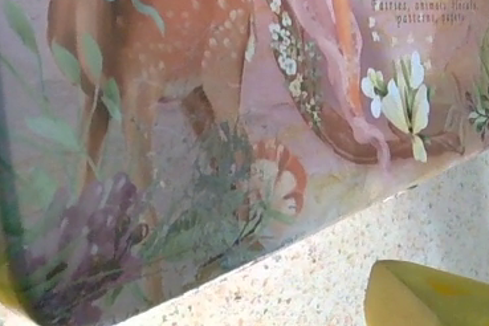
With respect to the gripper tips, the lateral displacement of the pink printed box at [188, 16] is 0.2 cm right.
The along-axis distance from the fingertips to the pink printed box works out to 2.3 cm.
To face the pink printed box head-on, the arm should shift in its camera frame up.
